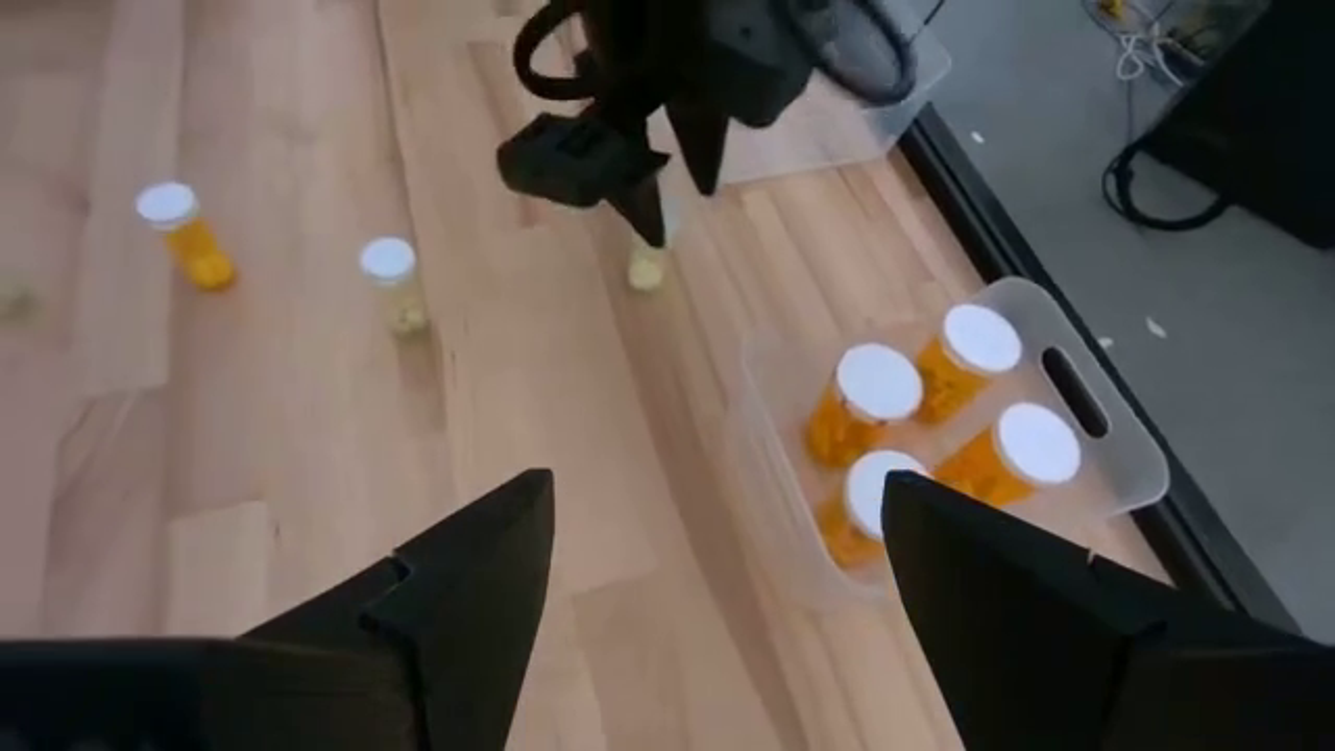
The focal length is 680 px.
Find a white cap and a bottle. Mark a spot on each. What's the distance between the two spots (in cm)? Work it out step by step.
White cap: pixel (879, 378), depth ≈ 34.5 cm
Bottle: pixel (170, 205), depth ≈ 34.7 cm
Gap in the image plane ≈ 37.6 cm
Depth gap = 34.7 - 34.5 = 0.2 cm
Straight-line distance = sqrt(gap in the image plane^2 + depth gap^2) = sqrt(37.6^2 + 0.2^2) = 37.6 cm
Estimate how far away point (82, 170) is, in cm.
42.8
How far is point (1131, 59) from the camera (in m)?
2.447
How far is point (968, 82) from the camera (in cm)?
222.6
